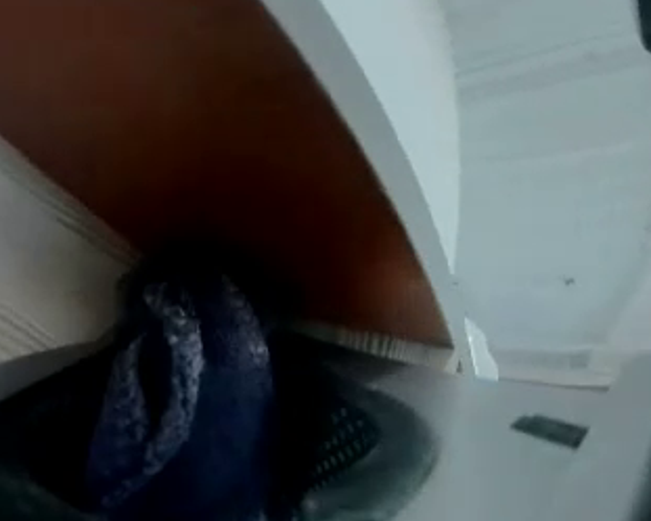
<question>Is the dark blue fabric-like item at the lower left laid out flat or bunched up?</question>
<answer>Bunched up</answer>
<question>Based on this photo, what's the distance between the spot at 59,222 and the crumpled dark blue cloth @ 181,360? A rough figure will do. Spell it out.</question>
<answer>nine centimetres</answer>
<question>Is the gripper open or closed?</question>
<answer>It isn't possible to tell, because the gripper's fingers can't be made out clearly in the photo.</answer>
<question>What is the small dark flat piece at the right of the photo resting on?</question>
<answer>It is resting on a pale, whitish-grey surface.</answer>
